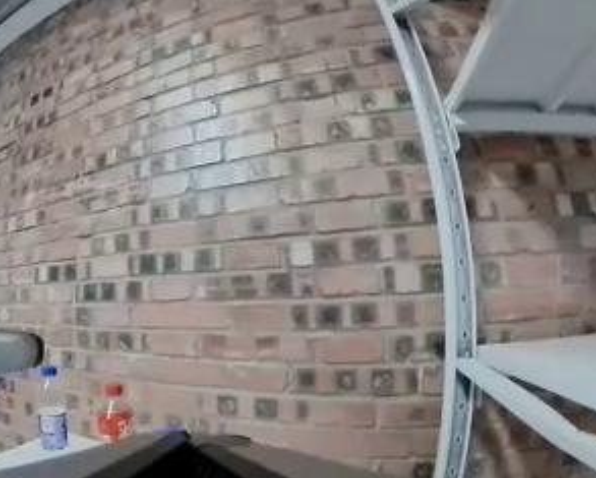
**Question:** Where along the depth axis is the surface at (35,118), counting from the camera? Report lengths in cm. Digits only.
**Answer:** 79.5

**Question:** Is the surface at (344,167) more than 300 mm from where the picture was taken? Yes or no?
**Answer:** Yes.

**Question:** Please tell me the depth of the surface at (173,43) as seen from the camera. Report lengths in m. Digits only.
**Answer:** 0.761

